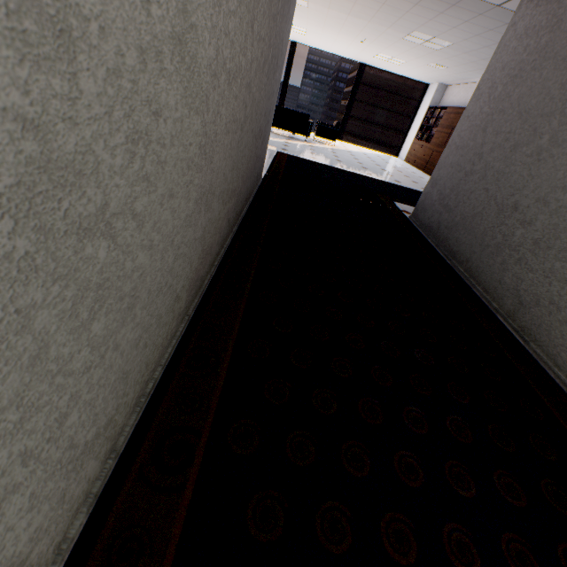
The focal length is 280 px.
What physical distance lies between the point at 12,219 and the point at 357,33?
1057 centimetres

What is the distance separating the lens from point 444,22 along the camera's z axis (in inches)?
219

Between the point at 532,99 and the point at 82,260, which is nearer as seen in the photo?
the point at 82,260

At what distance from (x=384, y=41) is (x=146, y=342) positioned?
10416 mm

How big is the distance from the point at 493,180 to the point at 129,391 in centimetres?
345

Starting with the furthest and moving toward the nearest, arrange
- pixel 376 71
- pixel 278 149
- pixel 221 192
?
1. pixel 376 71
2. pixel 278 149
3. pixel 221 192

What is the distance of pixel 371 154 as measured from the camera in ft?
38.4

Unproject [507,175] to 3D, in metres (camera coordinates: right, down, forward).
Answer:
(2.07, -1.00, 2.62)

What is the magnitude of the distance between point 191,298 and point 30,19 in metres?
1.19

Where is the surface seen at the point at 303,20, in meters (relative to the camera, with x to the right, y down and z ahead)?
(0.58, -7.70, 8.31)

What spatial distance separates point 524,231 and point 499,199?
498mm

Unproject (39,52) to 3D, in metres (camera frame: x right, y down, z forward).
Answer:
(-0.29, -0.27, 0.33)

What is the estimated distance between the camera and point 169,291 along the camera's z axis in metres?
1.04

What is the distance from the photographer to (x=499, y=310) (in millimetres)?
2346

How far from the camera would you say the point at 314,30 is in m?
9.01

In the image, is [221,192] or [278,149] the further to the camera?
[278,149]

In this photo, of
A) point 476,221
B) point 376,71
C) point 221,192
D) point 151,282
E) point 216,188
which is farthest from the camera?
point 376,71

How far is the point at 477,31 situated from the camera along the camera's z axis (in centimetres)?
553

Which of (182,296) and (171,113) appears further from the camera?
(182,296)

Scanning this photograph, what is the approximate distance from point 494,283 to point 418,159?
35.9ft

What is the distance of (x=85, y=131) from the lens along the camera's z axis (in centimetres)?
43

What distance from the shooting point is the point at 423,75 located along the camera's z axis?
10828 mm

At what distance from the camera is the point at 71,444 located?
612 mm
